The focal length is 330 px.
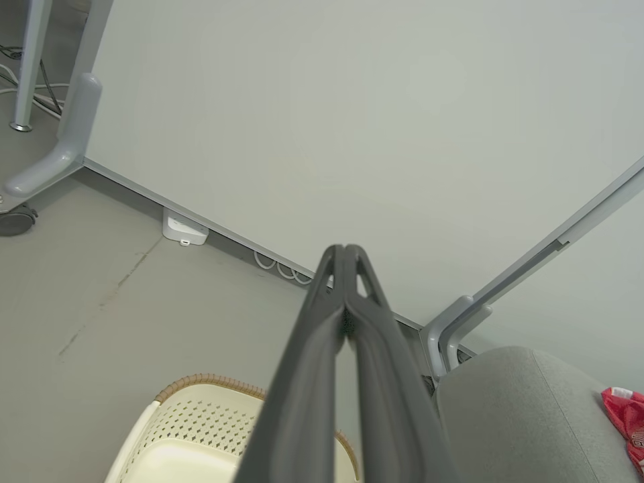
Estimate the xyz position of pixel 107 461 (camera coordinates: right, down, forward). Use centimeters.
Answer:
(-27.3, 28.2, 43.8)

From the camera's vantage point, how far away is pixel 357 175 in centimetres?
66.4

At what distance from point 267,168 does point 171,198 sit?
220 millimetres

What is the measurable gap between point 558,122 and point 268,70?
21.44 inches

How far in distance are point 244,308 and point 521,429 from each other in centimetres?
56.2

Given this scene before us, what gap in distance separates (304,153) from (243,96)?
0.482 feet

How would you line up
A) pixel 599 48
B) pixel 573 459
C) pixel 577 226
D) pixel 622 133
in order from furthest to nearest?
pixel 577 226 > pixel 622 133 > pixel 599 48 > pixel 573 459

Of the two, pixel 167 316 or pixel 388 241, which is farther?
pixel 388 241

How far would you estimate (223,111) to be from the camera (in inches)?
23.85

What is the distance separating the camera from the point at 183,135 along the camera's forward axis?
63.8 centimetres

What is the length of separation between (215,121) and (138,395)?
469 millimetres

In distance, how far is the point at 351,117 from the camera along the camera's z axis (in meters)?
0.598

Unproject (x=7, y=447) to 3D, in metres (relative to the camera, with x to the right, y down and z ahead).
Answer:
(-0.366, 0.240, 0.396)

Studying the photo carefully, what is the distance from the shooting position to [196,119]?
2.027 ft

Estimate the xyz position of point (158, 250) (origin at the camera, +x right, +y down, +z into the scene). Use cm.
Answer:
(-34.0, 1.8, 71.8)

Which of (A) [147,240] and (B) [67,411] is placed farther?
(A) [147,240]

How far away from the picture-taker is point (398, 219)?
72.1 centimetres

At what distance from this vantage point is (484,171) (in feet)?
2.109

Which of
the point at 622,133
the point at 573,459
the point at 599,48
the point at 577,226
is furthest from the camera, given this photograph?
the point at 577,226

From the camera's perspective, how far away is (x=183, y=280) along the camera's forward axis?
69.8 cm

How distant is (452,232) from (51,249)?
2.545ft

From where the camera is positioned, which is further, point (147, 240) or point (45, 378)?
point (147, 240)

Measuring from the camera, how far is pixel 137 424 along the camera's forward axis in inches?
13.12
